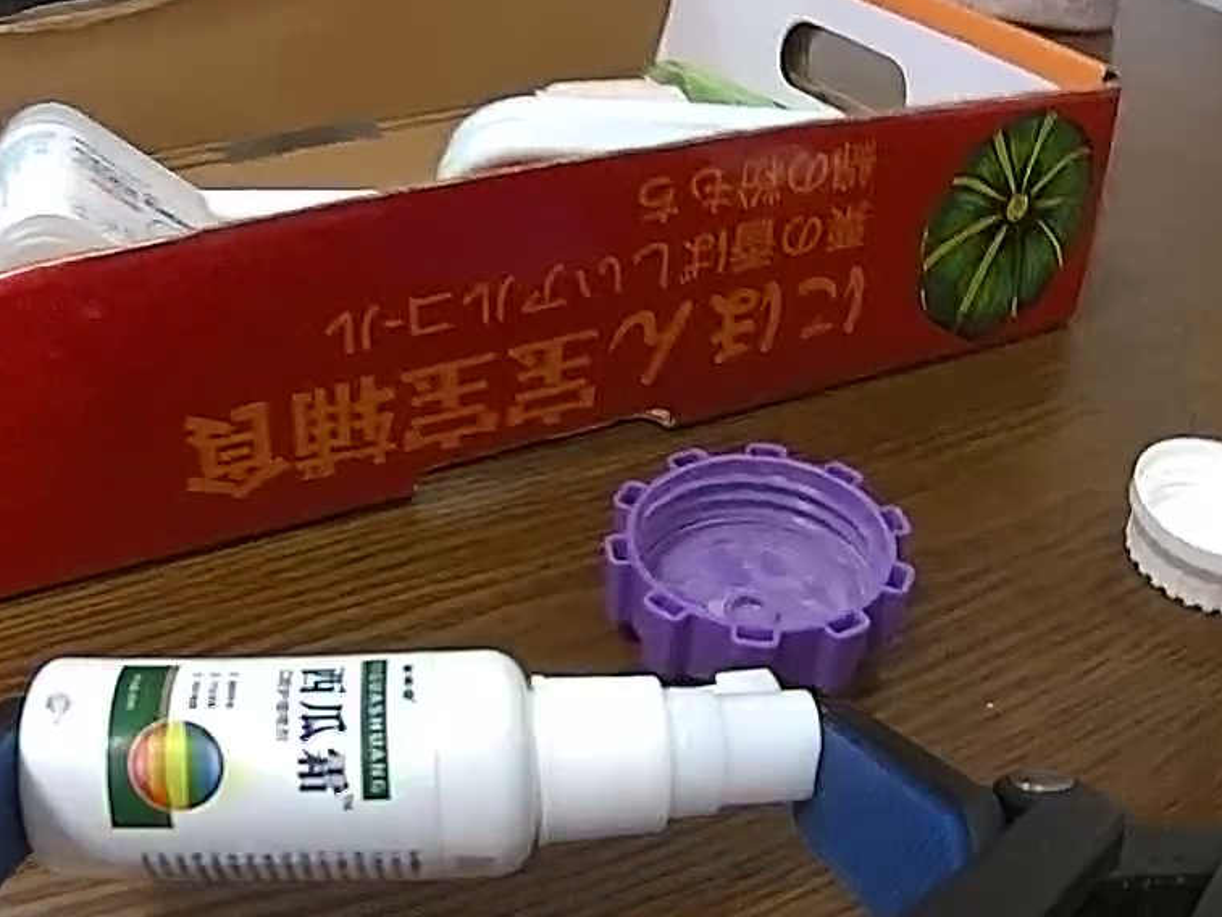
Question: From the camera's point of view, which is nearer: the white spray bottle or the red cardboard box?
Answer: The white spray bottle

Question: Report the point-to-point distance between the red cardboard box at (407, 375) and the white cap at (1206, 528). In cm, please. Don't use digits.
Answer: Seventeen centimetres

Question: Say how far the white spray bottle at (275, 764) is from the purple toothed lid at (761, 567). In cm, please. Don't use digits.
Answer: Eleven centimetres

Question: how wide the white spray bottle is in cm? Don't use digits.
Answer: Three centimetres

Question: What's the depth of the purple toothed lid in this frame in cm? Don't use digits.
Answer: Twenty-one centimetres

